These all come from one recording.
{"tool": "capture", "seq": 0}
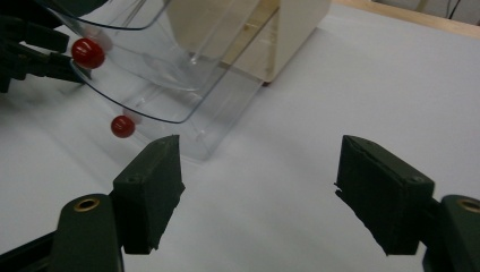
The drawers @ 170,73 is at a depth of 10.8 in.
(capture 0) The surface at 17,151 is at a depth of 8.5 in.
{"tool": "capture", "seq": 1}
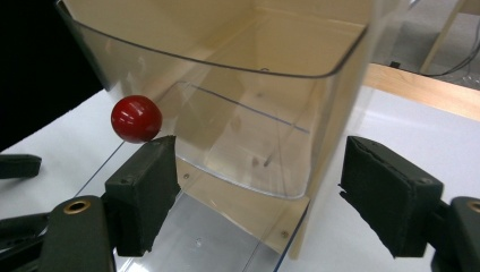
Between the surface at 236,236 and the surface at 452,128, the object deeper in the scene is the surface at 452,128.
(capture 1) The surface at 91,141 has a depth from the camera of 11.0 in.
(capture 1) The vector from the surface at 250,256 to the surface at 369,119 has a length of 7.3 in.
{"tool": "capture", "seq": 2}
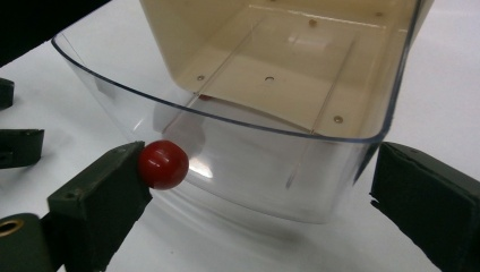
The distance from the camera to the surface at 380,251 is 4.4 in.
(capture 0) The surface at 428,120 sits 8.5 in from the camera.
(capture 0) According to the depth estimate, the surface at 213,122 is 8.9 in from the camera.
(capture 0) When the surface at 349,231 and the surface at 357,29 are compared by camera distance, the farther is the surface at 357,29.
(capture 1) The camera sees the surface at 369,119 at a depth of 10.2 in.
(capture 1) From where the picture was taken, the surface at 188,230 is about 7.9 in away.
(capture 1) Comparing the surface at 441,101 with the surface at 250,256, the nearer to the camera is the surface at 250,256.
